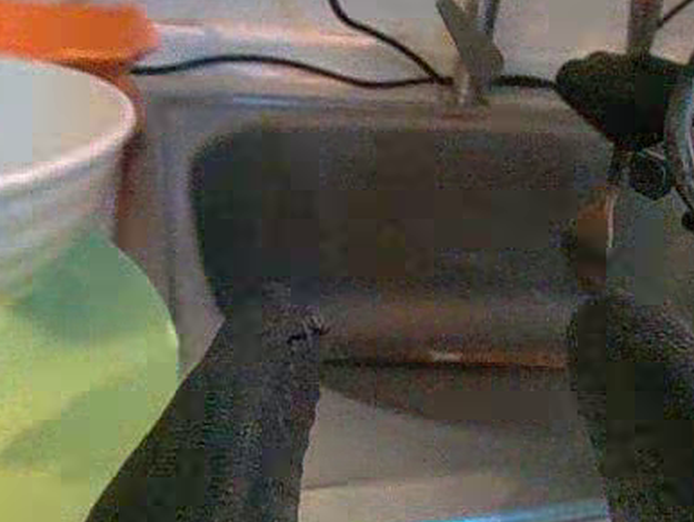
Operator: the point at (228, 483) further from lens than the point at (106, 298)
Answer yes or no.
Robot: No
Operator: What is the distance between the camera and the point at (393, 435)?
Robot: About 214 mm
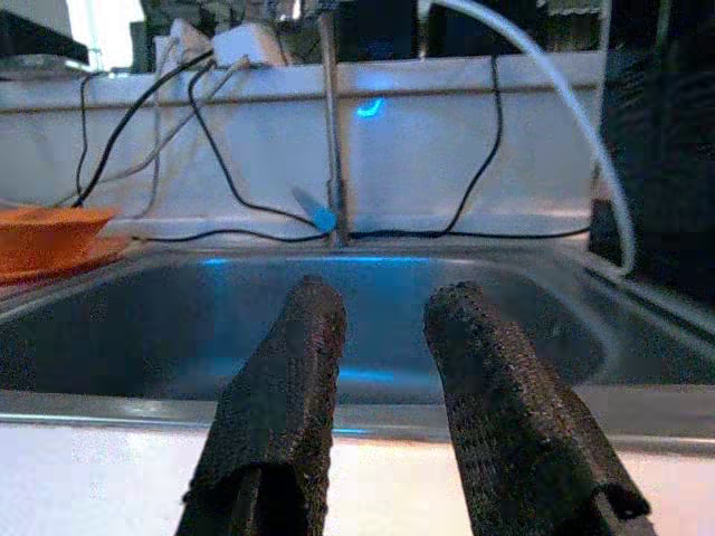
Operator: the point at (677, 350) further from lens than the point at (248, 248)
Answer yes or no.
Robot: No
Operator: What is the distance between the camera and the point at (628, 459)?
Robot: About 166 mm
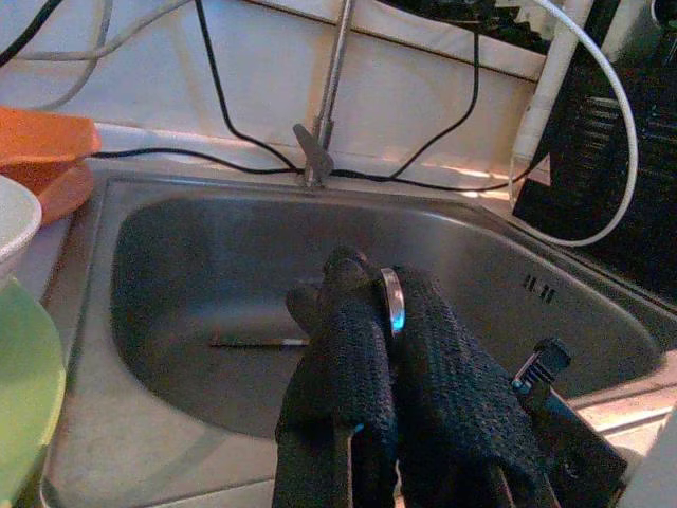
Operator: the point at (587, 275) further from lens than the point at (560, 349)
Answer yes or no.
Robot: Yes
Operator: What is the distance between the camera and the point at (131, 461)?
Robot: About 172 mm
